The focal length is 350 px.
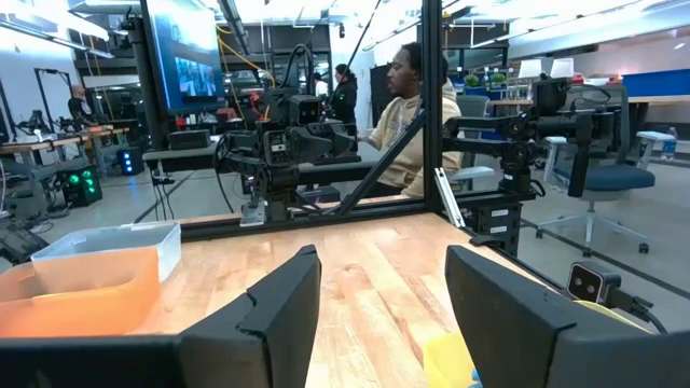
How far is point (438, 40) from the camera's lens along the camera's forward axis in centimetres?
73.6

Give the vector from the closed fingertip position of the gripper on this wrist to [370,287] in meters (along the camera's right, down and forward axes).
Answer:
(0.023, 0.113, 0.402)

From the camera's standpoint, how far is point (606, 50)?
14.478 ft

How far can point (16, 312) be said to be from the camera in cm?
39.2

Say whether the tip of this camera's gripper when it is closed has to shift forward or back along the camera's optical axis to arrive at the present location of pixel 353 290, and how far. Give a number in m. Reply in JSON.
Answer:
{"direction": "forward", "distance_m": 0.395}

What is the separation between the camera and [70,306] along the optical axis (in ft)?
1.332

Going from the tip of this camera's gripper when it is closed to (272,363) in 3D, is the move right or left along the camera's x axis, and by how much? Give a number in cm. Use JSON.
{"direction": "left", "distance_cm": 2.4}

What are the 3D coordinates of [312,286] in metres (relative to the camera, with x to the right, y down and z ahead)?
(-0.009, 0.023, 0.090)

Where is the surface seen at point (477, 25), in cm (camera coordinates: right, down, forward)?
(186.4, -247.9, 499.1)

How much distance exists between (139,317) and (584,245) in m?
2.787

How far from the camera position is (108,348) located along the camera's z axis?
0.036m

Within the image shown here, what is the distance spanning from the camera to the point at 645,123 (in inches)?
130.04

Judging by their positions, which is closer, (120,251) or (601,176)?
(120,251)

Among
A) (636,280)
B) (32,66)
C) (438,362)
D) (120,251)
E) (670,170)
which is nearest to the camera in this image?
(438,362)

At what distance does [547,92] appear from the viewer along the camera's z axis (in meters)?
0.789

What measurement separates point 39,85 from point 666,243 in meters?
6.729

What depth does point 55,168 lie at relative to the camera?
4.003m

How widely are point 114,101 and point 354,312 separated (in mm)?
5625

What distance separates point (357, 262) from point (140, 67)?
889mm

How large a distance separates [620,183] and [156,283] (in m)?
2.707

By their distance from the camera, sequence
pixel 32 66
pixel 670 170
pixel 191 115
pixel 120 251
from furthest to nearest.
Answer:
1. pixel 32 66
2. pixel 670 170
3. pixel 191 115
4. pixel 120 251

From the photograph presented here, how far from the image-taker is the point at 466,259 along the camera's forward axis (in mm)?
93

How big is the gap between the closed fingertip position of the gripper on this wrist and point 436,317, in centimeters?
36.0

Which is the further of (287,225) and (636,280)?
(636,280)

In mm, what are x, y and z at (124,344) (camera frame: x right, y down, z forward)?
(-23, 15, 36)

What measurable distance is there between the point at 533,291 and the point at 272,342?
0.177 ft

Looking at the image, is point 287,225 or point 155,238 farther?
point 287,225
